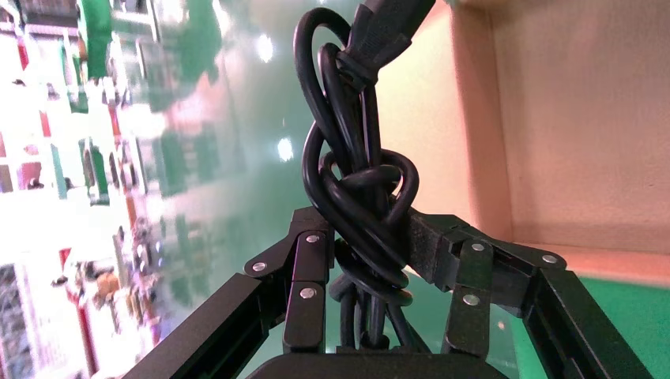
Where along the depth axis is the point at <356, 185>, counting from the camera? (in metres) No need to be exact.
0.14 metres
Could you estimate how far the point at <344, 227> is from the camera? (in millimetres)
136 millimetres
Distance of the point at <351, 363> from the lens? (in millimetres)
71 millimetres
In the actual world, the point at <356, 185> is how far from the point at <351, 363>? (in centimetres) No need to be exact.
8 centimetres
